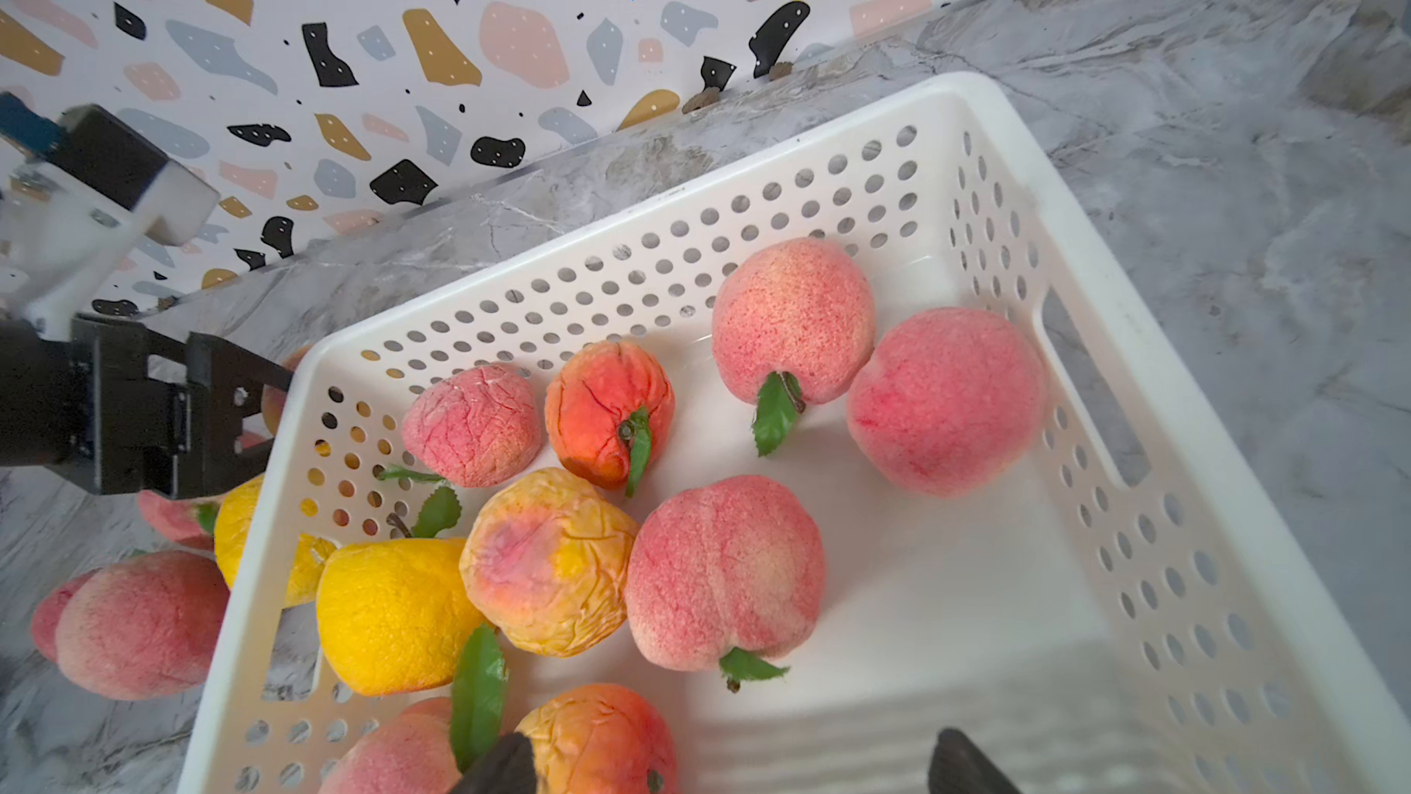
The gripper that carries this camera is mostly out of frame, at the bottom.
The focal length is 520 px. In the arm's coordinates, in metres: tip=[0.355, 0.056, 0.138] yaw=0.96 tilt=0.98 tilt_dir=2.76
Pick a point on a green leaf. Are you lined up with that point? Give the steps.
Green leaf: at (781, 404)
Where the gripper would land, going straight down: (836, 758)
Error right in the image ≈ -0.006 m
Error up in the image ≈ 0.122 m
Image right, in the arm's axes = (cos(yaw), sin(yaw)) = (cos(0.96), sin(0.96)) = (0.574, 0.819)
Image up, in the arm's axes = (-sin(yaw), cos(yaw)) = (-0.819, 0.574)
Move = error right × image right + error up × image up = -0.006 × (0.574, 0.819) + 0.122 × (-0.819, 0.574) = (-0.103, 0.065) m
Goal = tip + move = (0.355, 0.056) + (-0.103, 0.065) = (0.252, 0.121) m
Distance to move = √((-0.103)² + 0.065²) = 0.122 m
Lined up (within 0.02 m)? 0.122 ≥ 0.02, so no
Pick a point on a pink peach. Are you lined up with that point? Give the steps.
Pink peach: at (947, 398)
Where the gripper would land, going straight down: (836, 758)
Error right in the image ≈ 0.054 m
Error up in the image ≈ 0.097 m
Image right, in the arm's axes = (cos(yaw), sin(yaw)) = (cos(0.96), sin(0.96)) = (0.574, 0.819)
Image up, in the arm's axes = (-sin(yaw), cos(yaw)) = (-0.819, 0.574)
Move = error right × image right + error up × image up = 0.054 × (0.574, 0.819) + 0.097 × (-0.819, 0.574) = (-0.048, 0.100) m
Goal = tip + move = (0.355, 0.056) + (-0.048, 0.100) = (0.307, 0.156) m
Distance to move = √((-0.048)² + 0.100²) = 0.111 m
Lined up (within 0.02 m)? 0.111 ≥ 0.02, so no
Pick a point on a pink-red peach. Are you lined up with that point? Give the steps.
Pink-red peach: at (725, 589)
Where the gripper would land, going straight down: (836, 758)
Error right in the image ≈ -0.022 m
Error up in the image ≈ 0.046 m
Image right, in the arm's axes = (cos(yaw), sin(yaw)) = (cos(0.96), sin(0.96)) = (0.574, 0.819)
Image up, in the arm's axes = (-sin(yaw), cos(yaw)) = (-0.819, 0.574)
Move = error right × image right + error up × image up = -0.022 × (0.574, 0.819) + 0.046 × (-0.819, 0.574) = (-0.050, 0.008) m
Goal = tip + move = (0.355, 0.056) + (-0.050, 0.008) = (0.305, 0.064) m
Distance to move = √((-0.050)² + 0.008²) = 0.051 m
Lined up (within 0.02 m)? 0.051 ≥ 0.02, so no
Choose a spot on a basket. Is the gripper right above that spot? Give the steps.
Basket: at (1096, 611)
Where the gripper would land, going straight down: (836, 758)
Error right in the image ≈ 0.099 m
Error up in the image ≈ 0.046 m
Image right, in the arm's axes = (cos(yaw), sin(yaw)) = (cos(0.96), sin(0.96)) = (0.574, 0.819)
Image up, in the arm's axes = (-sin(yaw), cos(yaw)) = (-0.819, 0.574)
Move = error right × image right + error up × image up = 0.099 × (0.574, 0.819) + 0.046 × (-0.819, 0.574) = (0.019, 0.107) m
Goal = tip + move = (0.355, 0.056) + (0.019, 0.107) = (0.374, 0.163) m
Distance to move = √(0.019² + 0.107²) = 0.109 m
Lined up (within 0.02 m)? 0.109 ≥ 0.02, so no
